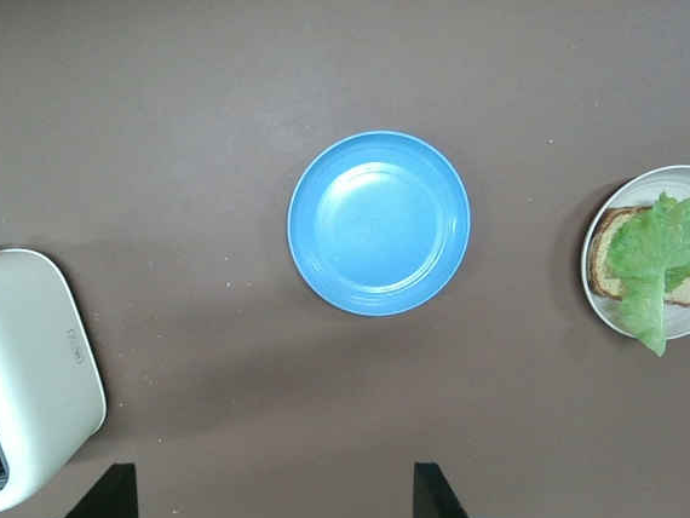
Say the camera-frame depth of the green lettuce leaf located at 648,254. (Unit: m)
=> Approximately 0.495 m
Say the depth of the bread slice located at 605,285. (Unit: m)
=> Approximately 0.523 m
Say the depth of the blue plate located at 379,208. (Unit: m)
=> Approximately 0.517 m
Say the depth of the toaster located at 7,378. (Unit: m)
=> Approximately 0.394 m
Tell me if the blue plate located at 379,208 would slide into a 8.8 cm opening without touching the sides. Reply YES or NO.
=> NO
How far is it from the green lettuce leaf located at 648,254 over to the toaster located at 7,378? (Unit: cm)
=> Approximately 63.5 cm
